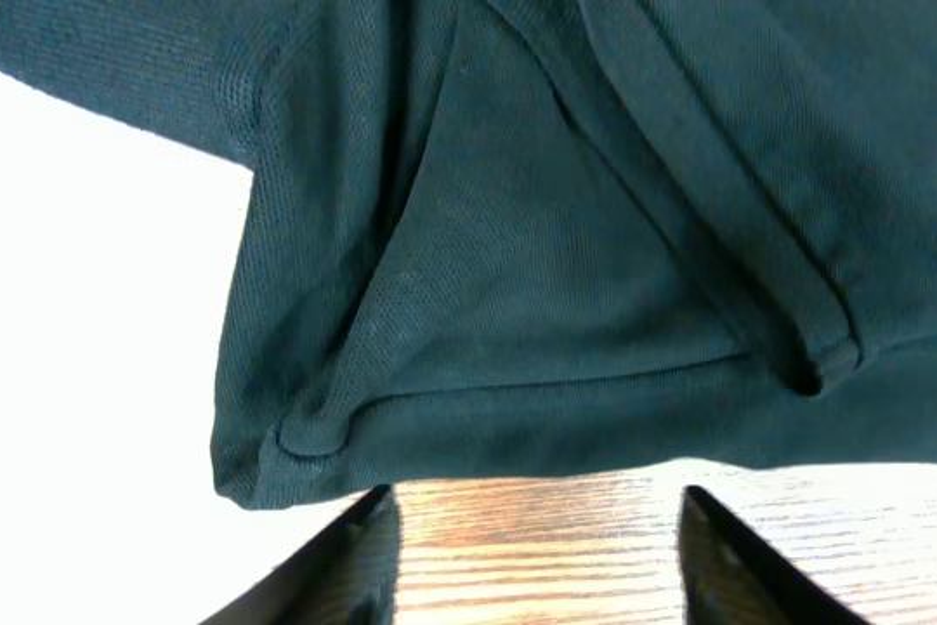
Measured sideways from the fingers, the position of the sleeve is 0.070 meters to the left.
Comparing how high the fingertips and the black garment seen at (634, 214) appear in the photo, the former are lower.
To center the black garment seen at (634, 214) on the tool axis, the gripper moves 0.024 meters to the right and 0.032 meters up.
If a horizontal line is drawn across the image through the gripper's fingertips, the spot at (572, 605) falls below it.
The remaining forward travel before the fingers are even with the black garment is 0.069 meters.
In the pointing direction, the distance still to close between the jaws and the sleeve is 0.040 meters.
